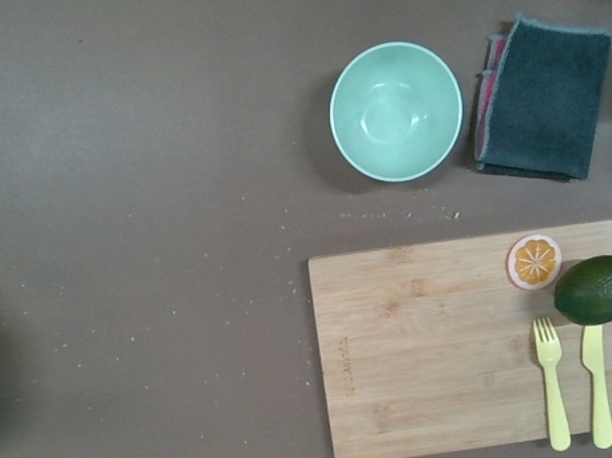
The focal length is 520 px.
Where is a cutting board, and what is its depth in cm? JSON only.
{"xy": [446, 345], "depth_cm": 55.4}
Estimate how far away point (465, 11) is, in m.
0.496
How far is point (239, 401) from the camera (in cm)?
57.9
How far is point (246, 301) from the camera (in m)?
0.554
